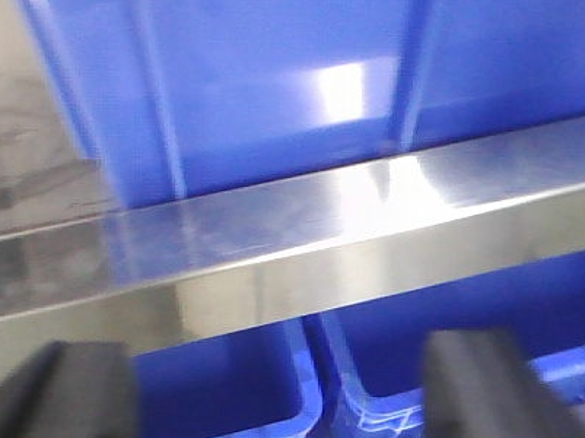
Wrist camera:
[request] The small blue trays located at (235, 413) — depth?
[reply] About 69.8 centimetres
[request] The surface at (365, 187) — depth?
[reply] About 28.4 centimetres
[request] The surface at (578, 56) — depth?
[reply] About 29.0 centimetres
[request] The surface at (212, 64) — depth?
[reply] About 24.0 centimetres
